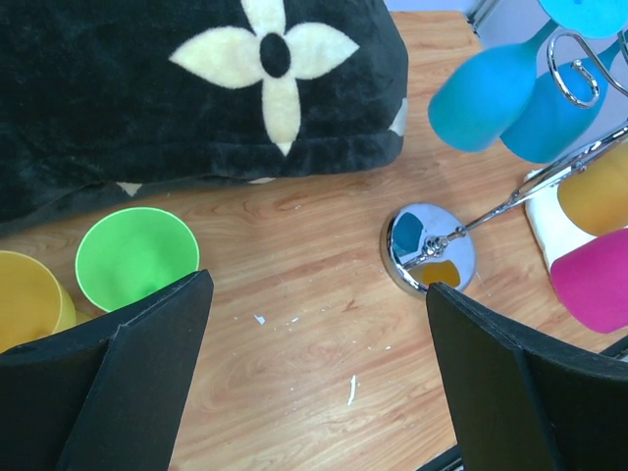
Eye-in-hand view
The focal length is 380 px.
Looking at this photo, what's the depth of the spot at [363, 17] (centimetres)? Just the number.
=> 37.1
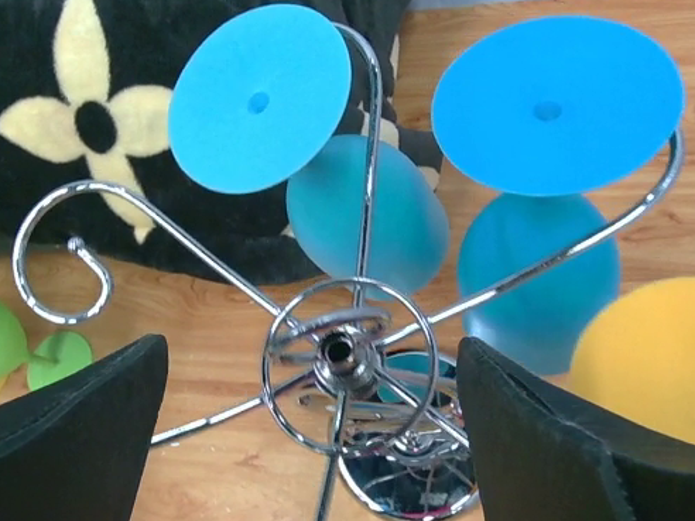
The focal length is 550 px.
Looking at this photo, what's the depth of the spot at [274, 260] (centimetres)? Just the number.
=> 39.7
